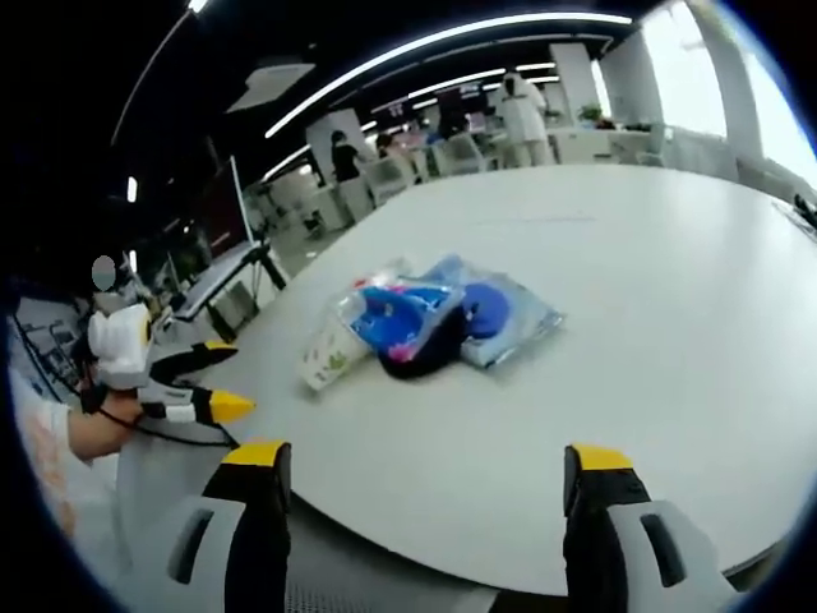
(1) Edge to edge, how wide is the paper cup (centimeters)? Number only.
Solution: 5.6
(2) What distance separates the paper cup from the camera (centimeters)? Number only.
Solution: 29.4
